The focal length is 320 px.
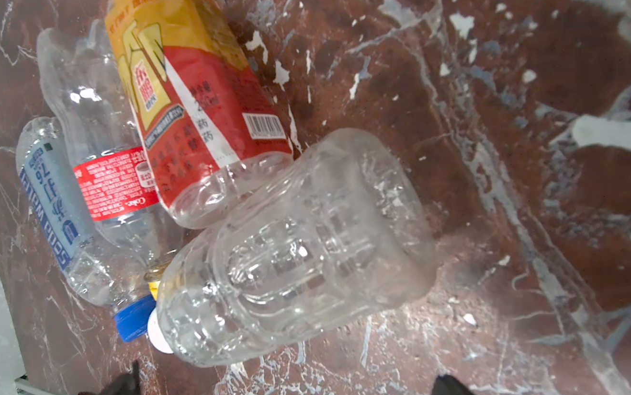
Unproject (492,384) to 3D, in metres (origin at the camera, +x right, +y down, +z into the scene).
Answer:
(0.073, 0.073, 0.141)

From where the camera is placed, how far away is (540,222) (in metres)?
0.126

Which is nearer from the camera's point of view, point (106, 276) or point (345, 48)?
point (345, 48)

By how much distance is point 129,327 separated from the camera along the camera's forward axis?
202 millimetres

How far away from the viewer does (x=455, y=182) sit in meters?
0.138

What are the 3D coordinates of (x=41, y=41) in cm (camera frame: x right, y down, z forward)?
(-14.5, -7.7, 15.8)

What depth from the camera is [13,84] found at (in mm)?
335

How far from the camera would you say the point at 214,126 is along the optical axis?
4.97 inches

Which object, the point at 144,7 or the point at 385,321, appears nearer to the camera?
the point at 144,7

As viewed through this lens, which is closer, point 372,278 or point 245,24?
point 372,278

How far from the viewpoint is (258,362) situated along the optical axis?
207 mm

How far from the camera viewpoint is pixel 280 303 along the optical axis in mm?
112

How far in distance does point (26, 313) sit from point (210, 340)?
48.4 cm

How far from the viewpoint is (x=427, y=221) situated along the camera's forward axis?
145mm

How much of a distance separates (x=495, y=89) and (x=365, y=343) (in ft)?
0.396

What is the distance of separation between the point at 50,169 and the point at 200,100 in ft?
0.502

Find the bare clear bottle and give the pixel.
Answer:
(296,248)

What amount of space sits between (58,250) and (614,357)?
29.8 centimetres
